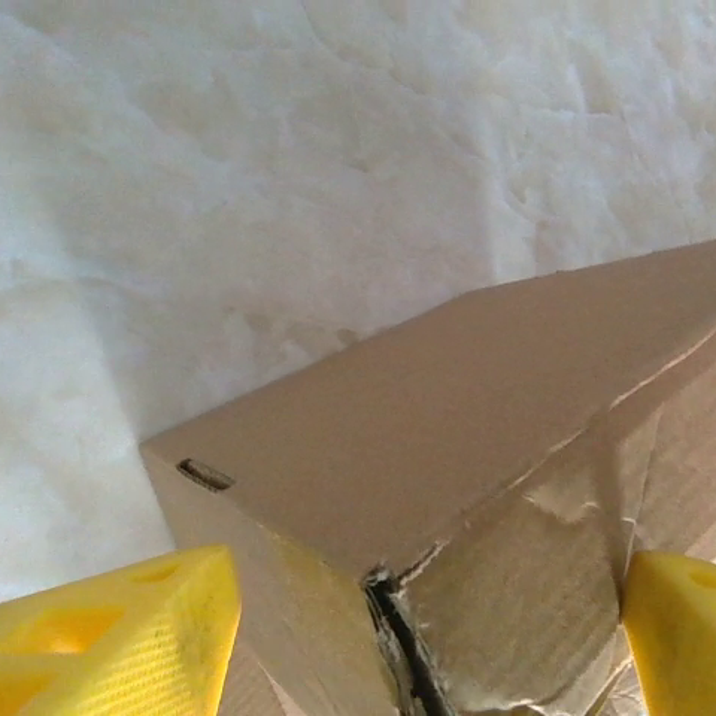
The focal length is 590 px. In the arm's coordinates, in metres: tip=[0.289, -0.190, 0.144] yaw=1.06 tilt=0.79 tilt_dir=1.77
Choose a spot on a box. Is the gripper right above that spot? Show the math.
Box: at (434, 500)
Spot straight below the gripper: (432, 577)
Gap right in the image: about -0.006 m
Gap up in the image: about 0.014 m
Image right, in the arm's axes = (cos(yaw), sin(yaw)) = (cos(1.06), sin(1.06)) = (0.489, 0.872)
Image up, in the arm's axes = (-sin(yaw), cos(yaw)) = (-0.872, 0.489)
Move = gap right * image right + gap up * image up = -0.006 * (0.489, 0.872) + 0.014 * (-0.872, 0.489) = (-0.015, 0.002) m
Goal = tip + move = (0.289, -0.190) + (-0.015, 0.002) = (0.274, -0.188) m
Distance to move = sqrt((-0.015)^2 + 0.002^2) = 0.015 m
Lined up (within 0.02 m)? 0.015 < 0.02, so yes
